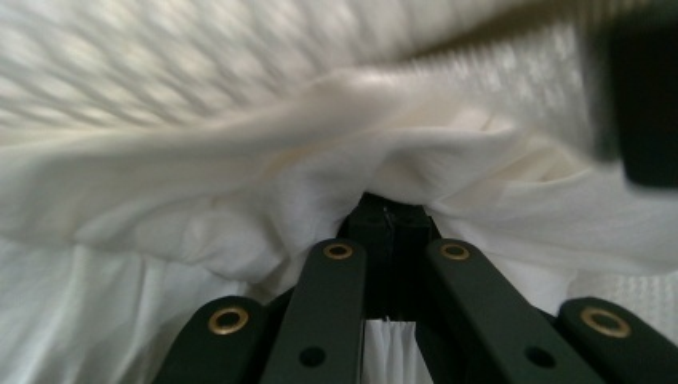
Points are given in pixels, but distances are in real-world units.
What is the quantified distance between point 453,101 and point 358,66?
29mm

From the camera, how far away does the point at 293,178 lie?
9.8 centimetres

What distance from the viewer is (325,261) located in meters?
0.07

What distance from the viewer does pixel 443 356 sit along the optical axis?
7.0cm

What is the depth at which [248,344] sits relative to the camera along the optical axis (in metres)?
0.05

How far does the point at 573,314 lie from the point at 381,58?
77mm

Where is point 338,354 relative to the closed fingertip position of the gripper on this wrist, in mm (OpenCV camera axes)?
(-10, 22, -61)

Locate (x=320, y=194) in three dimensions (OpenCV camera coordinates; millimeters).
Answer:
(-5, 1, 99)

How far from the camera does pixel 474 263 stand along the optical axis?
0.231 feet

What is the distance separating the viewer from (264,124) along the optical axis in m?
0.10

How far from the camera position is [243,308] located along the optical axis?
0.06m

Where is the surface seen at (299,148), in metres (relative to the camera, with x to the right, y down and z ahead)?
(-0.012, -0.013, 0.102)

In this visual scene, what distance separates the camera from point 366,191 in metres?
0.10

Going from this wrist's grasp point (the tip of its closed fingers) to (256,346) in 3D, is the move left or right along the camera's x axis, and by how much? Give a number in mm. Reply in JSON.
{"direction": "left", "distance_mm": 23}

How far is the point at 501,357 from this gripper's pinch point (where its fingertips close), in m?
0.07

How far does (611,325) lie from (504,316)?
1.8cm

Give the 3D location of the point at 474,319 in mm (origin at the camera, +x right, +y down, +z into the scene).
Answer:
(21, 20, 55)

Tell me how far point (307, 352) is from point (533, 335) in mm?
33

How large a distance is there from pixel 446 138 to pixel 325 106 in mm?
35

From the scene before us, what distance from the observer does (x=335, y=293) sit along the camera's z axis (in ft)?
0.20
